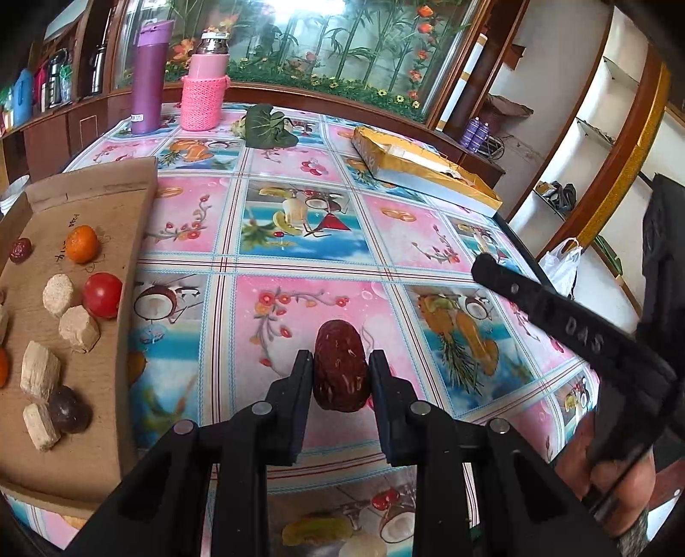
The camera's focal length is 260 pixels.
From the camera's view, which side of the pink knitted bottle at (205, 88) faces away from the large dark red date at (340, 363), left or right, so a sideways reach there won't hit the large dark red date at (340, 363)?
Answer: left
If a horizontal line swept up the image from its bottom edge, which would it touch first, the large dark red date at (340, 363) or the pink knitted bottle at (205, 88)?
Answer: the large dark red date
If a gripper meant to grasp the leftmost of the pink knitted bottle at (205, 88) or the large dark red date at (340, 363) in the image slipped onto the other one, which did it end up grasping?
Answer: the large dark red date
